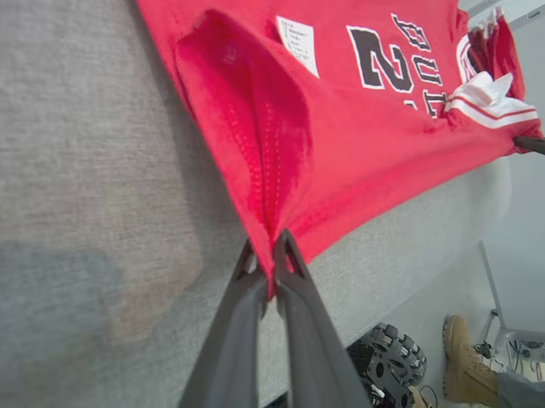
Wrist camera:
Query: Compare the depth of the spot at column 78, row 383 and the spot at column 227, row 208; which is closer to the camera?
Result: the spot at column 78, row 383
Query: How far is it from the spot at column 28, row 237 over to the spot at column 78, row 383?
Result: 1.8 inches
Query: If I'm looking through this camera, how far away is the spot at column 76, row 187?
Result: 3.2 inches
Query: How much farther into the scene does the spot at column 335, row 314 lie than the spot at column 28, row 237?
Result: 3.1 inches
Query: Checking: how far is the spot at column 18, row 342 from my camera right now?
Result: 2.9 inches
Query: what depth is the spot at column 34, row 198 at
Result: 3.0 inches
Query: Find the distance between the spot at column 335, row 314 and the spot at column 34, row 198.
Result: 5.6 inches
Query: Estimate the real-world distance between the spot at column 227, row 208 and the spot at column 18, row 342.
Result: 2.9 inches
